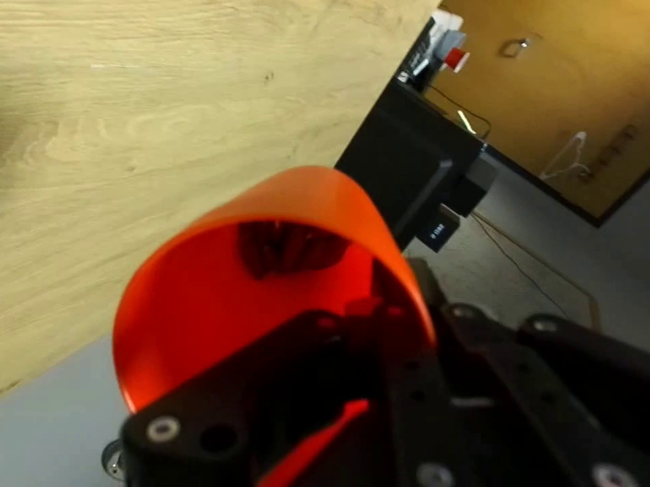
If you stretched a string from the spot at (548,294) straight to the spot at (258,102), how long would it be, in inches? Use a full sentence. In the real scene, the spot at (548,294) and the spot at (258,102) are separated by 70.1 in, point to point.
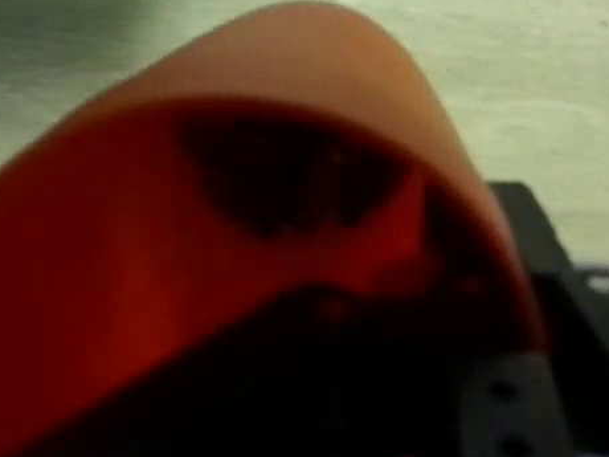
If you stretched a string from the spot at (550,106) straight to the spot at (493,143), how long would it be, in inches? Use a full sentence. In the real scene, the spot at (550,106) and the spot at (493,143) are separated by 1.2 in, point to point.
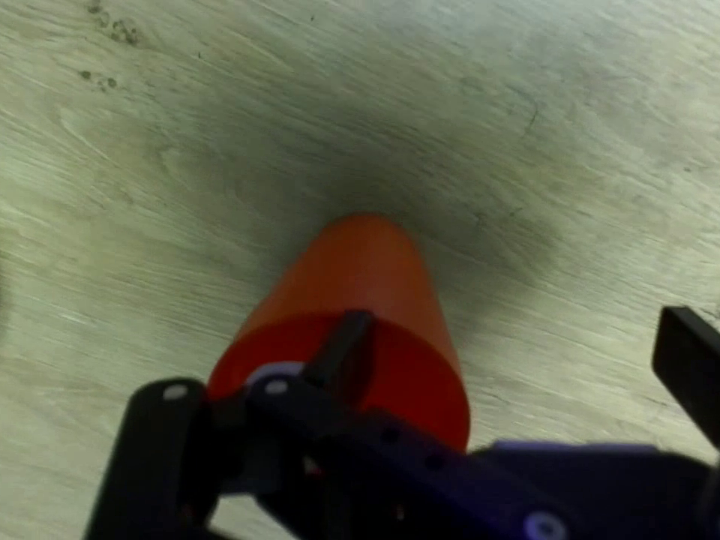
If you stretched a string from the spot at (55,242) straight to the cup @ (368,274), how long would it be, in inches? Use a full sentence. In the real scene, the spot at (55,242) and the cup @ (368,274) are separated by 7.7 in, point to point.
